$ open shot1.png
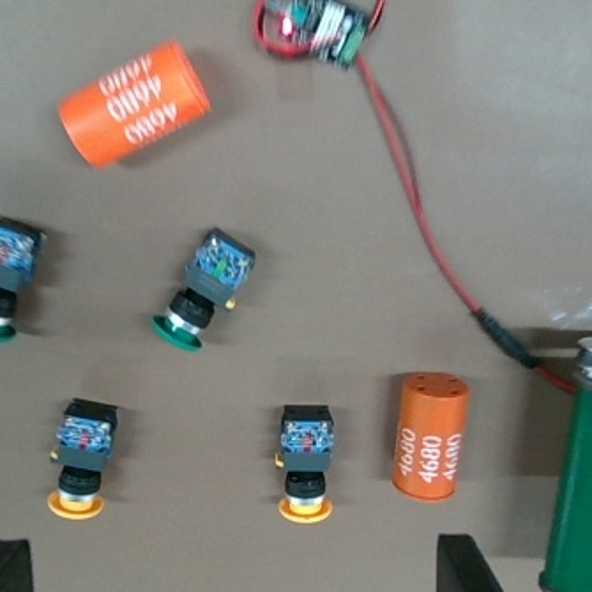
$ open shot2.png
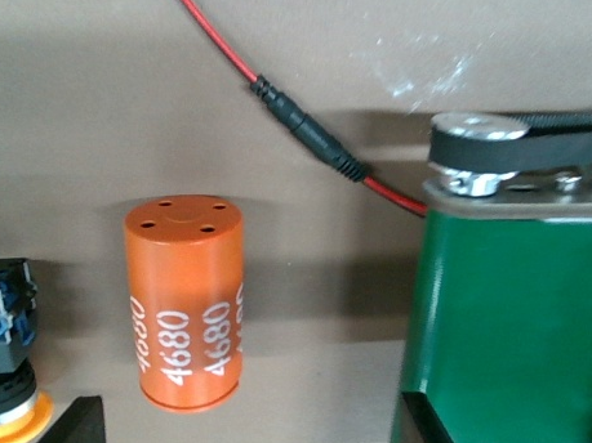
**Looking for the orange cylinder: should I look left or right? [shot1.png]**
Right

